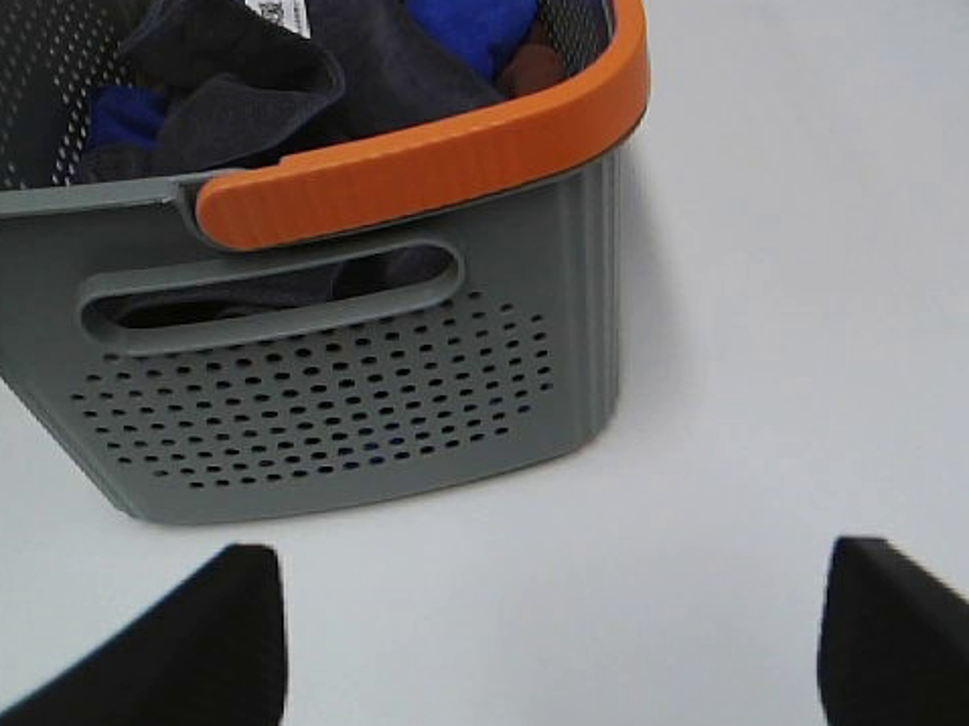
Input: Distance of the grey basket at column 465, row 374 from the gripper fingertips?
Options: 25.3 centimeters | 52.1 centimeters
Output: 25.3 centimeters
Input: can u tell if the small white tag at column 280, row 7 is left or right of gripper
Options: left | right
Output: left
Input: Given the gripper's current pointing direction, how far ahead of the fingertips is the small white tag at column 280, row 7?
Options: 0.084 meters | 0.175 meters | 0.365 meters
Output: 0.365 meters
